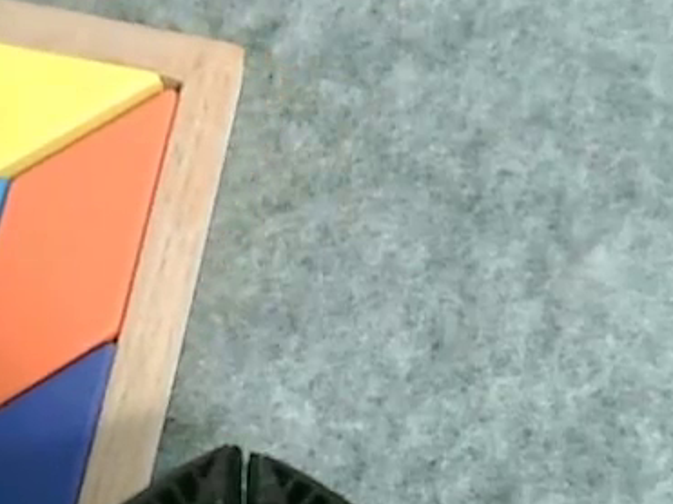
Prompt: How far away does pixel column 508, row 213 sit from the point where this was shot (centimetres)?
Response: 16.3 centimetres

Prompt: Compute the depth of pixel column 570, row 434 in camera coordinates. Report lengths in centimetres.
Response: 14.9 centimetres

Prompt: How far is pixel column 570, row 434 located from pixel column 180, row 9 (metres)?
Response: 0.114 metres

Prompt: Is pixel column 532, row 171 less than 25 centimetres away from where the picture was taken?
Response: yes

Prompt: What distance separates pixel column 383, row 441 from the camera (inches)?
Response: 5.8 inches

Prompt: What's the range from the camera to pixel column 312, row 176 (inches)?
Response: 6.4 inches

